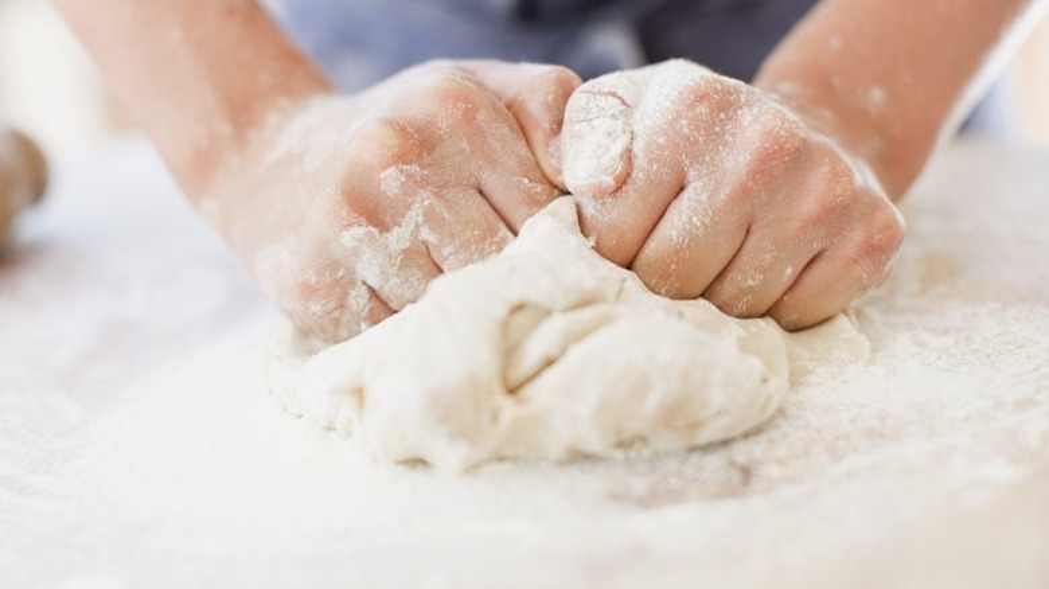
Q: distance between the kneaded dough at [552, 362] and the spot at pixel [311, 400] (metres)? roughly 0.079 m
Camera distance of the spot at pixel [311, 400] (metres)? roughly 0.437 m
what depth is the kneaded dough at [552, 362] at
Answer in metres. roughly 0.410 m
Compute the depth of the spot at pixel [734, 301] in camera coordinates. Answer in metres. roughly 0.456 m
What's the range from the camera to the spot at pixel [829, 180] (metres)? roughly 0.443 m
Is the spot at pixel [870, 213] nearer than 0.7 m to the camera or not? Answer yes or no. yes
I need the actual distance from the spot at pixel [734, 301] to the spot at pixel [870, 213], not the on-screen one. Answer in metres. roughly 0.051 m
